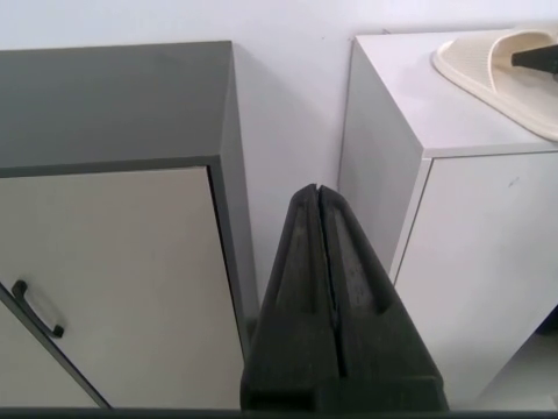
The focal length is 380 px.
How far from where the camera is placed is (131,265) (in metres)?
0.355

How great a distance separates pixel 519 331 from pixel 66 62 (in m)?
0.673

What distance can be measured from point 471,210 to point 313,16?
32.4 centimetres

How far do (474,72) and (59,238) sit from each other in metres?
0.435

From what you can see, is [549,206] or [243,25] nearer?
[549,206]

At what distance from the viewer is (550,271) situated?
402 millimetres

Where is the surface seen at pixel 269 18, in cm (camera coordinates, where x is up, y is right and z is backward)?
(24.7, -1.3, -49.4)

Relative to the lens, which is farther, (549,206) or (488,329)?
(488,329)

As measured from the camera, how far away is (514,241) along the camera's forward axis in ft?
1.192

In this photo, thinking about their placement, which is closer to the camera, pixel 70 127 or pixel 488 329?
pixel 70 127

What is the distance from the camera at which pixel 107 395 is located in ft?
1.760

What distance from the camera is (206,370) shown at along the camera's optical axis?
1.665ft

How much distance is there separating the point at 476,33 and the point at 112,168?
460 millimetres

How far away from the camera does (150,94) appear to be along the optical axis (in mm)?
401

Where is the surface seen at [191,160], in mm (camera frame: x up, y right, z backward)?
(40, -72, -315)

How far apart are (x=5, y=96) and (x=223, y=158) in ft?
0.893

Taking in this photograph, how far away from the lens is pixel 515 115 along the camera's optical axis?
1.115 ft

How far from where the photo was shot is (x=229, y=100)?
0.413m

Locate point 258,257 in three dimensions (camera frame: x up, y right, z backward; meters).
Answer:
(-0.096, -0.041, -0.750)

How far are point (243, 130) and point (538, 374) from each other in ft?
2.452

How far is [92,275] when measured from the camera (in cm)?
36.0
